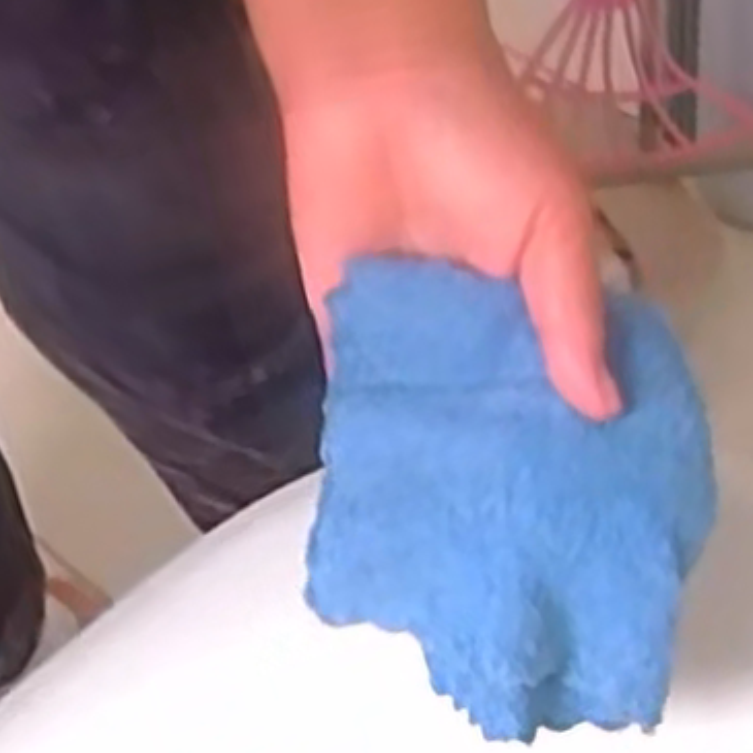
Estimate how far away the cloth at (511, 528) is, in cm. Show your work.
Endpoints: (514, 284), (514, 743)
Physical size ≈ 12.8 cm
Apparent size = 743 − 284 = 459 px
Focal length ≈ 1410 px
Distance = focal length × physical size ÷ apparent size = 1410 × 12.8 ÷ 459 = 39.3 cm
